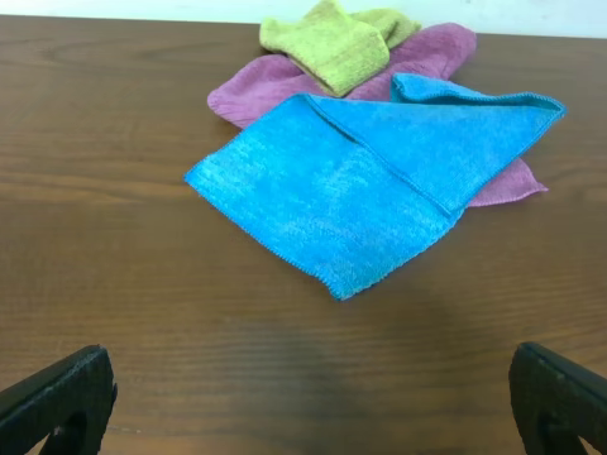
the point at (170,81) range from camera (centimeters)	43.3
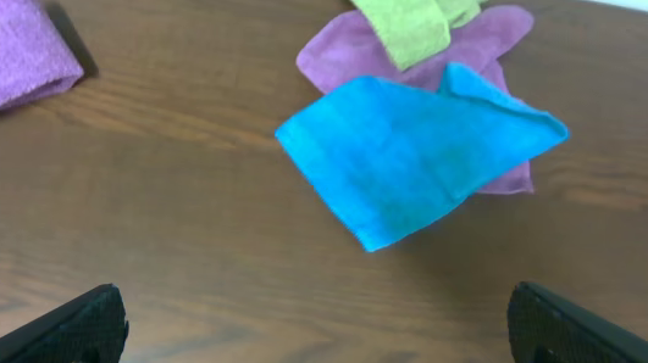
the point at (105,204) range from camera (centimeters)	37.9
